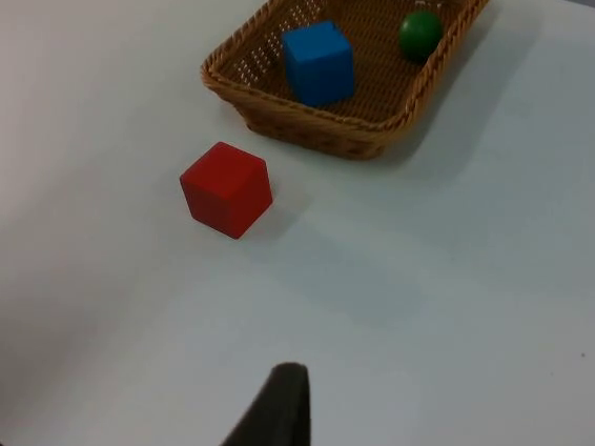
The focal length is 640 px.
I need the width of the blue cube.
Options: 0.061 m | 0.036 m
Answer:
0.061 m
The blue cube near (x=319, y=53) is how far from the green ball near (x=422, y=29)?
Options: 0.025 m | 0.053 m | 0.012 m | 0.112 m
Answer:
0.112 m
